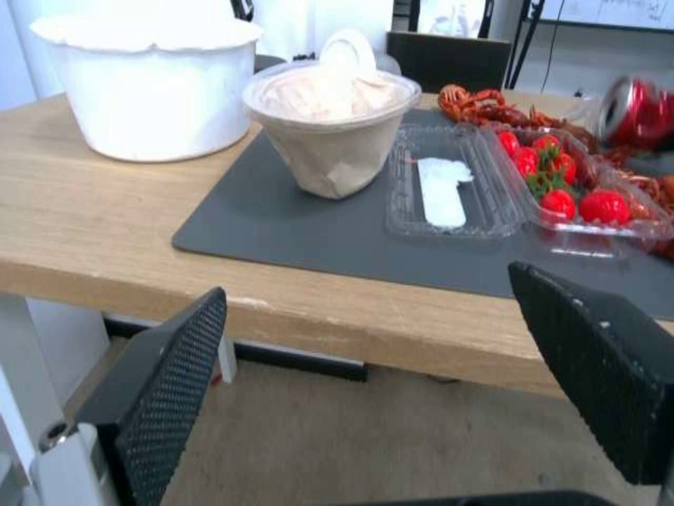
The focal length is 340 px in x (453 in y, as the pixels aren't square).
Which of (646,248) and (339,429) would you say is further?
(339,429)

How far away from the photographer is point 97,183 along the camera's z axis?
0.327 metres

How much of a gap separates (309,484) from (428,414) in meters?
0.425

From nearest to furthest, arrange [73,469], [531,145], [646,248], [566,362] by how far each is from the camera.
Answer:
[73,469] < [566,362] < [646,248] < [531,145]

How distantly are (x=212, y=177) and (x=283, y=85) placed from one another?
0.323 feet

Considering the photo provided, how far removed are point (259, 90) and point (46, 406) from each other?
55.6 centimetres

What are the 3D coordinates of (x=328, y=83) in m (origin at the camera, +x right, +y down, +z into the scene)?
(-0.009, -0.143, 0.384)

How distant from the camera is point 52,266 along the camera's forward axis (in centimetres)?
23.8

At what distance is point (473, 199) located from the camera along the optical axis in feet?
1.042

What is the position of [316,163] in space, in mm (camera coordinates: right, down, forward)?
(-16, -56, 282)

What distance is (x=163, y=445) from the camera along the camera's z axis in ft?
0.269

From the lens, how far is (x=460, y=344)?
200 mm

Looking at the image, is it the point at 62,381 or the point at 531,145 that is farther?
the point at 62,381

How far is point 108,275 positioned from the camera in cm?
23.2

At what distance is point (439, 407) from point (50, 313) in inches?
46.94

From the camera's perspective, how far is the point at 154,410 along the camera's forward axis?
0.257ft

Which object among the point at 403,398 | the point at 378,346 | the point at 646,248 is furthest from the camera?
the point at 403,398

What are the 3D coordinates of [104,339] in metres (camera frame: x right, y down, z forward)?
(-0.795, 0.216, 1.178)

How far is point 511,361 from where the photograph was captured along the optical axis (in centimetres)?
19.7

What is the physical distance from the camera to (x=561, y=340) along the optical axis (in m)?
0.094

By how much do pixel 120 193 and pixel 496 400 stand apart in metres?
1.218

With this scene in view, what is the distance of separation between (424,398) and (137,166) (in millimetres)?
1051

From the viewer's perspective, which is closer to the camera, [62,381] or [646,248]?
[646,248]
